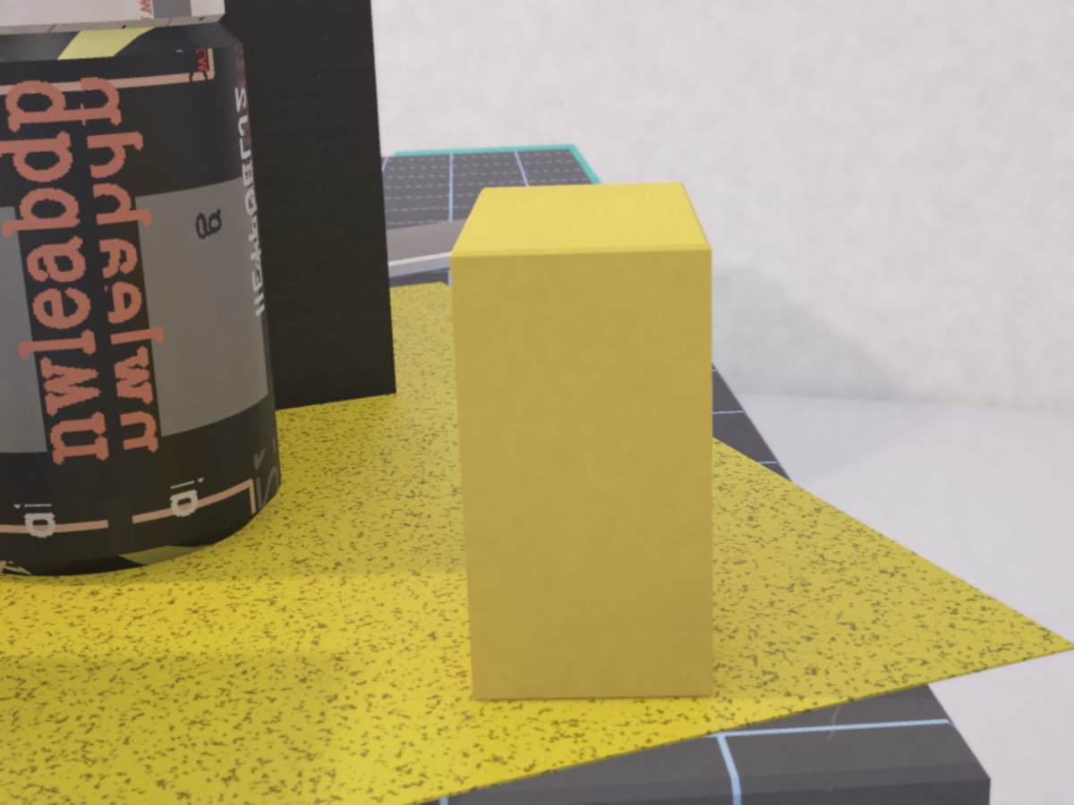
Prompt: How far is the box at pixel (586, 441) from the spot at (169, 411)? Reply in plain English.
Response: Straight-line distance, the box at pixel (586, 441) to the spot at (169, 411): 11.7cm.

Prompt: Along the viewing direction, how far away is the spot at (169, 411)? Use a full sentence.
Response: The range from the camera to the spot at (169, 411) is 33.2cm.

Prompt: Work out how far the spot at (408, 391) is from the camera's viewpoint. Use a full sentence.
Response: The spot at (408, 391) lies at roughly 47.9cm from the camera.

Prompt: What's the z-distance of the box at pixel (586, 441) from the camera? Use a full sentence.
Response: The image puts the box at pixel (586, 441) at a depth of 25.8cm.

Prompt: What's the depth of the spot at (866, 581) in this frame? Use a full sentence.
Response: The spot at (866, 581) appears at a camera distance of 31.9cm.

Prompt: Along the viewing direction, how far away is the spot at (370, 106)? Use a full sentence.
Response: From the lens, the spot at (370, 106) is about 45.1cm away.

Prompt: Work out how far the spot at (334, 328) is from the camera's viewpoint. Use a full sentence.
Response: From where the picture was taken, the spot at (334, 328) is about 46.4cm away.

